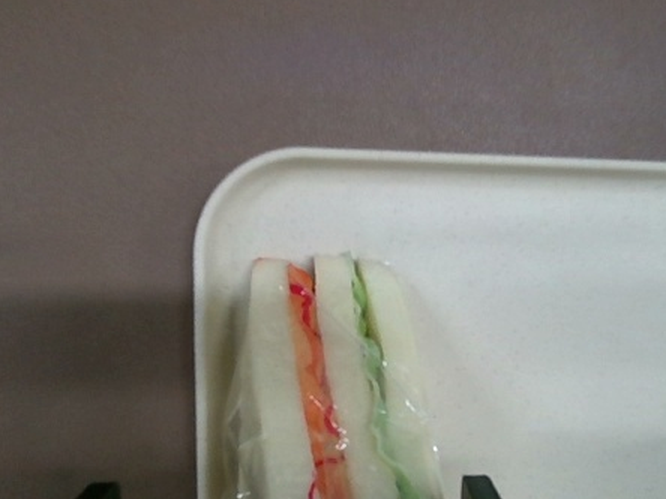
> From where this photo was taken, how far away is the point at column 177, row 289?
About 20.6 cm.
> The point at column 23, row 393 and the point at column 177, row 289: distance?
About 6.4 cm.
> does the camera sit more than 8.3 cm from the point at column 231, row 221
Yes.
> At what distance from the camera does the point at column 465, row 411 appear?
About 20.6 cm.
